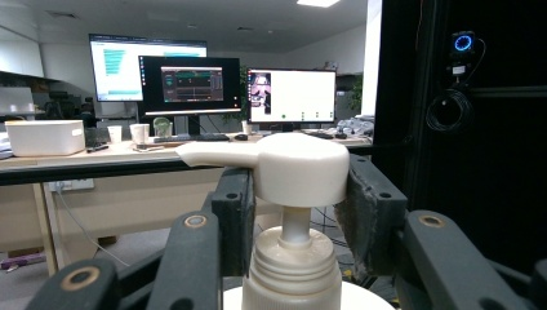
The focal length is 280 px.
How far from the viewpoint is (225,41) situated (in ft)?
18.05

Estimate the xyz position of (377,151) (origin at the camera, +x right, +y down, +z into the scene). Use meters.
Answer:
(0.453, -0.016, 1.222)

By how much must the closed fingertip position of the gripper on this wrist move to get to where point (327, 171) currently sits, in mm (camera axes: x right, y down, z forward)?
(6, -3, -31)

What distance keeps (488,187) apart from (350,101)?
3.86m

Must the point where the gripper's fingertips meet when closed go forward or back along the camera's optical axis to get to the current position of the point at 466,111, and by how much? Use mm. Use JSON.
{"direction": "forward", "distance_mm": 943}

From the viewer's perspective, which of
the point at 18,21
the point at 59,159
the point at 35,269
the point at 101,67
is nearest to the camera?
the point at 59,159

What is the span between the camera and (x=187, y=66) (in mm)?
1672

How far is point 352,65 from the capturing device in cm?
490.0

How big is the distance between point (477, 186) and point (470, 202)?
0.08 meters

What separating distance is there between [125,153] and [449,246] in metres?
1.45

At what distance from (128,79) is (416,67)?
3548 millimetres

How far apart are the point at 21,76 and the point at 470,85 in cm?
665.0

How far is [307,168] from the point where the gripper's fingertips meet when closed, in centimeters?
3.2

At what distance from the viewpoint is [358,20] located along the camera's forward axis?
460.7 cm

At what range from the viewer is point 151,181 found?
1402mm

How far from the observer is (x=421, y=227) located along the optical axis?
0.07 metres

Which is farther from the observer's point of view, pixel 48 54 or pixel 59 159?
pixel 48 54

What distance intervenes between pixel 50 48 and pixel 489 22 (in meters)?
6.58

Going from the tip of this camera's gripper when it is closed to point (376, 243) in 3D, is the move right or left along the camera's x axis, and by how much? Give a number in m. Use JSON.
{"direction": "right", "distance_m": 0.018}

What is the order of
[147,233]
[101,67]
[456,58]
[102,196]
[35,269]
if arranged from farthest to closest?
1. [101,67]
2. [147,233]
3. [35,269]
4. [102,196]
5. [456,58]

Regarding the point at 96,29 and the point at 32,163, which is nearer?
the point at 32,163

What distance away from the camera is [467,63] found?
3.494 feet

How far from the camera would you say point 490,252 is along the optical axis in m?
1.10

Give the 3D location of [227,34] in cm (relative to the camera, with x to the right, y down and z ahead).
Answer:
(-85.2, -224.6, 517.9)

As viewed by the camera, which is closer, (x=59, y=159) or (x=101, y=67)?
(x=59, y=159)

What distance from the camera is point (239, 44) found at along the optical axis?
5.63 m

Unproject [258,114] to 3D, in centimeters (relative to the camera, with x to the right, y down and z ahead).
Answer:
(-9.4, -25.8, 176.2)
